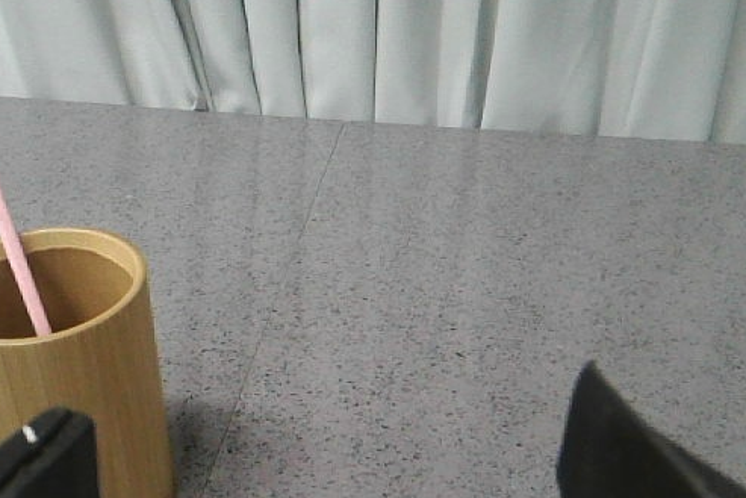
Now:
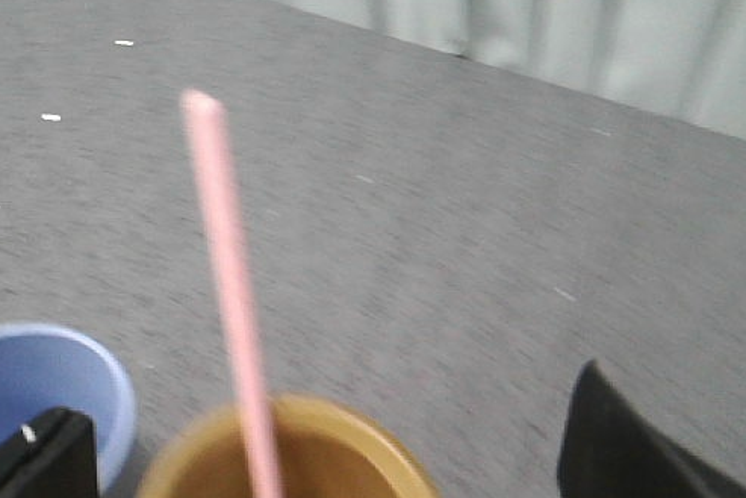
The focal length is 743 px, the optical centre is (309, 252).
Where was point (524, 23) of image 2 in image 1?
[239, 73]
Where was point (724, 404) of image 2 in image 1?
[408, 272]
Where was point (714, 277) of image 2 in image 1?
[399, 205]
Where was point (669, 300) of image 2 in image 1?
[368, 224]
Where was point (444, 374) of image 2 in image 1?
[202, 298]
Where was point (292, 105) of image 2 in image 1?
[62, 161]
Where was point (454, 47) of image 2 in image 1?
[193, 104]
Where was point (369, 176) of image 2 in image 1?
[133, 194]
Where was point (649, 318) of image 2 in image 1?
[354, 236]
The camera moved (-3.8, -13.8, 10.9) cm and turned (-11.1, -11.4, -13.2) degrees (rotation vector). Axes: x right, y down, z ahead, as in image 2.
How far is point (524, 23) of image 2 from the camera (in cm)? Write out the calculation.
In image 1: (239, 73)
Lens distortion: small
Corrected for the turn = (239, 73) rotated by (11.1, 11.4, 13.2) degrees = (451, -85)
Parallax in y = -85 - 23 = -108 px
Pixels from centre = -85 - 252 = -337 px
Depth = (focal length * move down - pixels from centre * move ahead) / parallax = (743 * (-13.8) - (-337) * 10.9) / (-108) = (-10253.4 - (-3673.3)) / (-108) = -6580.1 / (-108) = 60.9 cm
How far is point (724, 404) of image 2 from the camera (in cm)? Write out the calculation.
In image 1: (408, 272)
Lens distortion: small
Corrected for the turn = (408, 272) rotated by (11.1, 11.4, 13.2) degrees = (575, 167)
Parallax in y = 167 - 404 = -237 px
Pixels from centre = 167 - 252 = -85 px
Depth = (focal length * move down - pixels from centre * move ahead) / parallax = (743 * (-13.8) - (-85) * 10.9) / (-237) = (-10253.4 - (-926.5)) / (-237) = -9326.9 / (-237) = 39.4 cm
